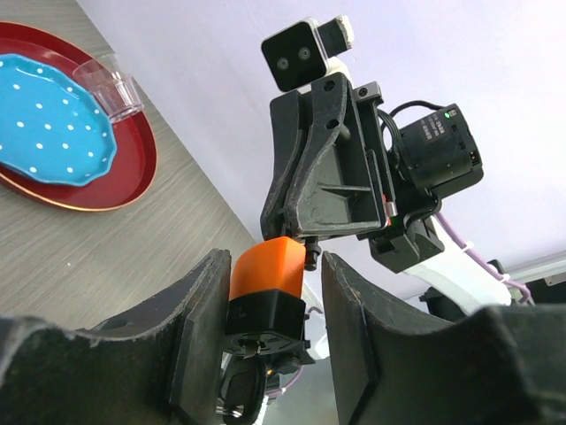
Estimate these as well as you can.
how far away is pixel (432, 64) from the camera in this shot -> Its depth is about 61 centimetres.
What is the distance between the camera and pixel (424, 397)? -> The depth is 5 centimetres.
Estimate the camera's range to pixel (465, 307). -> 42 centimetres from the camera.
I'd like the distance from the camera to pixel (243, 21). -> Pixel (243, 21) sits about 65 centimetres away.
what's the real distance pixel (448, 151) to pixel (243, 21) -> Best guess: 53 centimetres.
Give me the range from the camera to pixel (448, 27). -> It's about 57 centimetres away.
Find the depth of pixel (448, 151). -> It's about 27 centimetres away.
